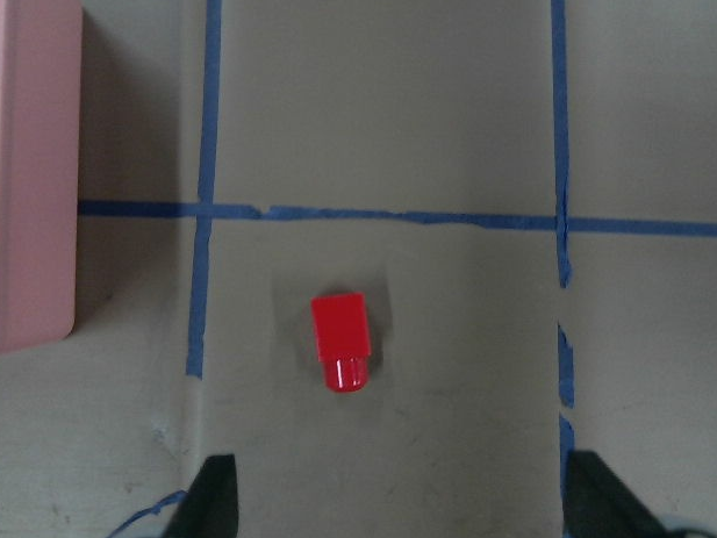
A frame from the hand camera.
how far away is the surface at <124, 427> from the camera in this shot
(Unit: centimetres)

33.2

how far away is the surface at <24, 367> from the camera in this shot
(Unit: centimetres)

33.1

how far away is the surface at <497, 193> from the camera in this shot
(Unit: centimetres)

36.5

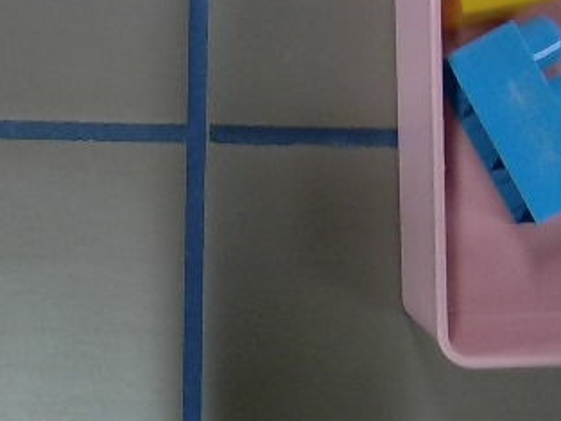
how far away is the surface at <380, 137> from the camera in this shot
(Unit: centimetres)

45.4

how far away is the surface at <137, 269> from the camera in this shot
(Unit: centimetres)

44.1

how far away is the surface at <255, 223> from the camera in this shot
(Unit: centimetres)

44.7

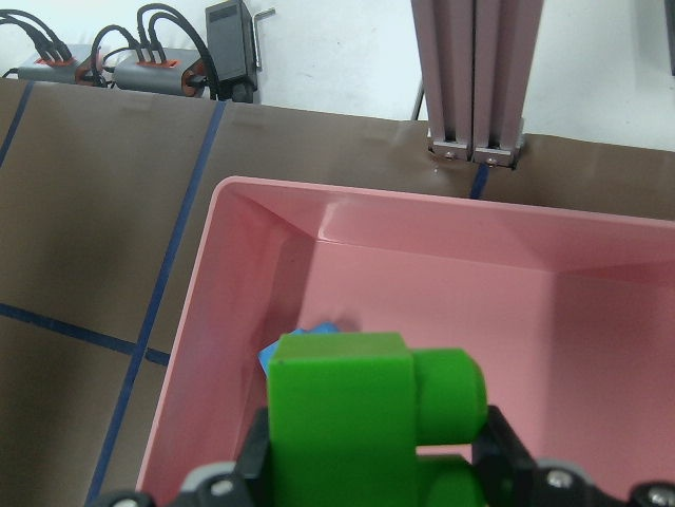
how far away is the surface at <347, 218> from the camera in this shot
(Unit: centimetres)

33.8

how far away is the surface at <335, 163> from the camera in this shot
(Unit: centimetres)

42.1

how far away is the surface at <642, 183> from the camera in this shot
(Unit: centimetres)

35.5

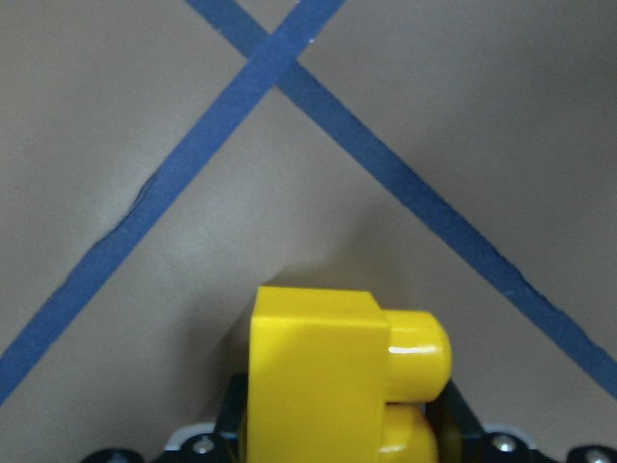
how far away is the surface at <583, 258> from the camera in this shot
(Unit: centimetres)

15.5

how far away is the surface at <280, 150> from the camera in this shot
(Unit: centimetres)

14.4

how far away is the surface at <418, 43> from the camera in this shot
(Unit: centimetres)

14.1

